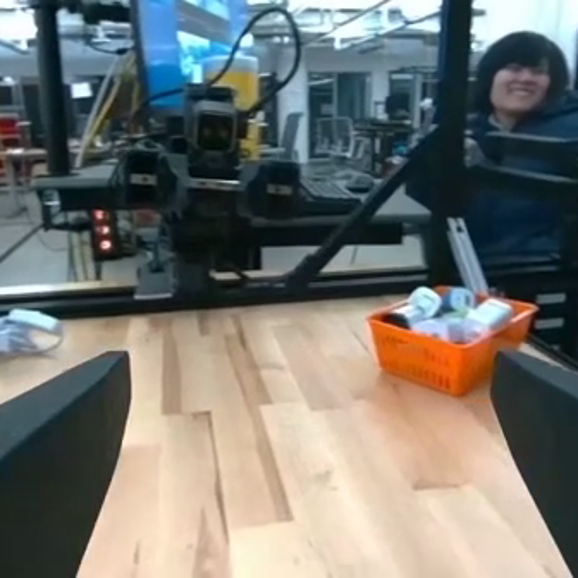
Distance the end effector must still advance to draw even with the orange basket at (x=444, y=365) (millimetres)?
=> 351
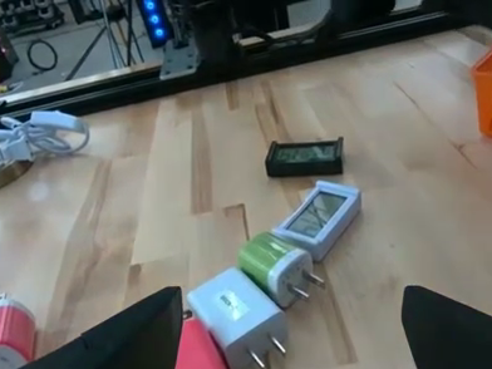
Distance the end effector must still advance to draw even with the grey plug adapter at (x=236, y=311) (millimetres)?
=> 84
